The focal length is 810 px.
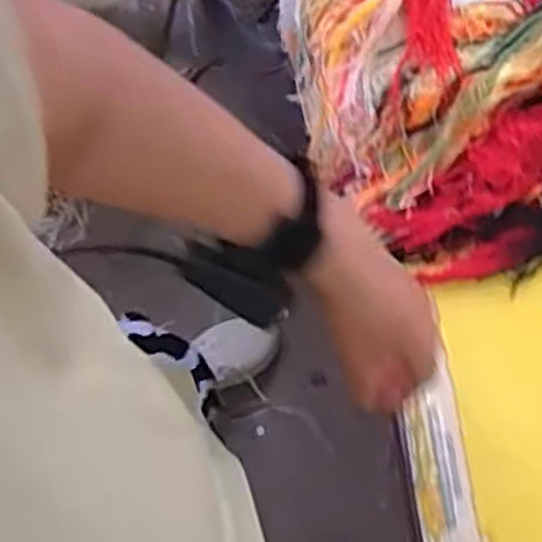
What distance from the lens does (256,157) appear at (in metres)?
0.443

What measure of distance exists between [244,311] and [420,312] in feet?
0.383

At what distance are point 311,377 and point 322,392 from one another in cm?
2.9

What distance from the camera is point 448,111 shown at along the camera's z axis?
26.34 inches

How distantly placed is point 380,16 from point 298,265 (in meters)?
0.301

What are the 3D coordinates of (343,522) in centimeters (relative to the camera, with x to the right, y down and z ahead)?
(11.3, 37.3, 128.8)

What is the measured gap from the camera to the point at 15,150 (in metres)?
0.261

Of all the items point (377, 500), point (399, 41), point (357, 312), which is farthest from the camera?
point (377, 500)

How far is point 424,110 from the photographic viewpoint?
2.181 feet

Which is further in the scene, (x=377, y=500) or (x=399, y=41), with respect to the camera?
(x=377, y=500)

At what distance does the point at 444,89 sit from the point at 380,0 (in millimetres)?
95

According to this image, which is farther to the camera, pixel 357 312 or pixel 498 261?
pixel 498 261

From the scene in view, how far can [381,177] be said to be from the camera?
690 mm

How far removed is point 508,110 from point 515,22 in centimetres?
7.7

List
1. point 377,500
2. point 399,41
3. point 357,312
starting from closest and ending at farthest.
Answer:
point 357,312
point 399,41
point 377,500

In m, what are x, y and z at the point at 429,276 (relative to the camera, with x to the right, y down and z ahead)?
(0.133, 0.005, 0.680)

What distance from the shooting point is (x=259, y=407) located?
4.326 feet

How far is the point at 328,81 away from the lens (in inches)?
27.31

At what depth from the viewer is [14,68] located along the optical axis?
250 mm

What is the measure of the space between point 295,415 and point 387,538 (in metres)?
0.225

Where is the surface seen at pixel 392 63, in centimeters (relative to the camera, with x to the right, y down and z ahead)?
(10.3, -17.6, 67.2)

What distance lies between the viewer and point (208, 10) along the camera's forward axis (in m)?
1.415

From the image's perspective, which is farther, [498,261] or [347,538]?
[347,538]
